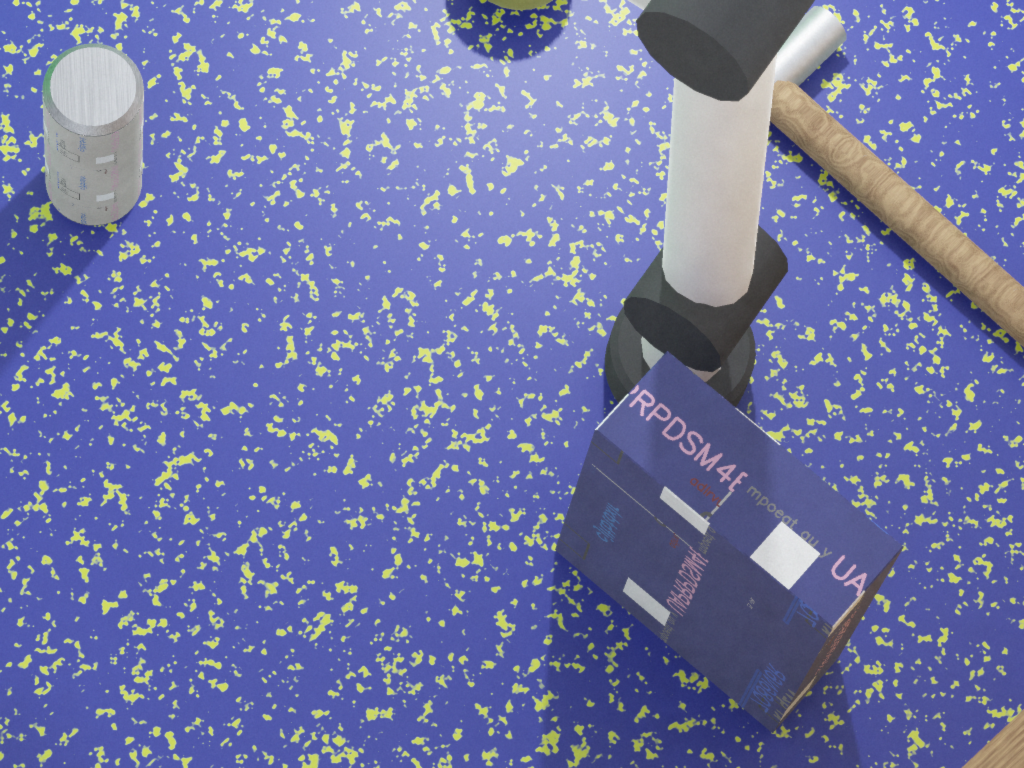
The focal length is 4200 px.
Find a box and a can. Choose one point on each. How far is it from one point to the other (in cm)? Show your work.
Box: pixel (722, 541), depth: about 208.7 cm
Can: pixel (93, 133), depth: about 219.9 cm
Difference in the image plane: about 38.5 cm
Depth difference = 219.9 - 208.7 = 11.2 cm
Straight-line distance = sqrt(difference in the image plane^2 + depth difference^2) = sqrt(38.5^2 + 11.2^2) = 40.1 cm
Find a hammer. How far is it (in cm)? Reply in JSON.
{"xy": [883, 179], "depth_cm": 234.6}
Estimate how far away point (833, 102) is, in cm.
238.8
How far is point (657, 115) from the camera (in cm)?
237.5
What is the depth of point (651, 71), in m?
2.384
